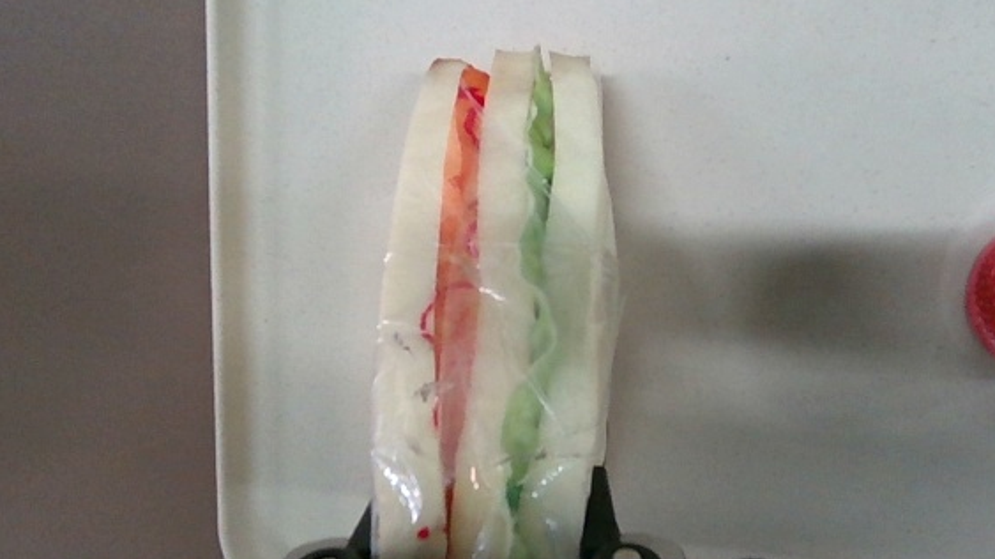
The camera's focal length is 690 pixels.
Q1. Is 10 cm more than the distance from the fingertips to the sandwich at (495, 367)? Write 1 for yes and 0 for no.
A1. 1

